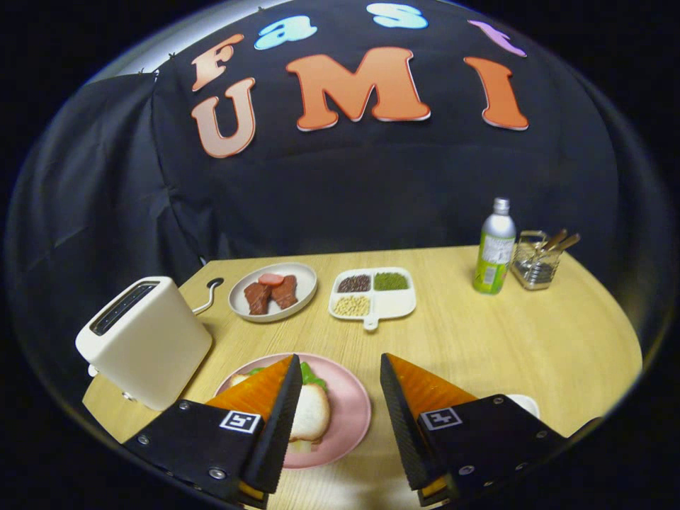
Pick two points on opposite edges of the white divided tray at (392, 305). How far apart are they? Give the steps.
True size ≈ 16.3 cm
Opposite edges: (329, 302), (415, 296)
Apparent size = √((415 − 329)² + (302 − 296)²) = 86 px
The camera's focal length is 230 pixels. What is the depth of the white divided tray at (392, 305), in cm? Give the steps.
Distance = focal length × true size / apparent size = 230 × 16.3 / 86 = 43.6 cm
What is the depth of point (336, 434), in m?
0.190
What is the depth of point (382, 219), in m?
0.660
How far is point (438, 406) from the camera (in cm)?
7.5
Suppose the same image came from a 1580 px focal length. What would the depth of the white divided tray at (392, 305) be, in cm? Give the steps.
Distance = focal length × true size / apparent size = 1580 × 16.3 / 86 = 299.5 cm
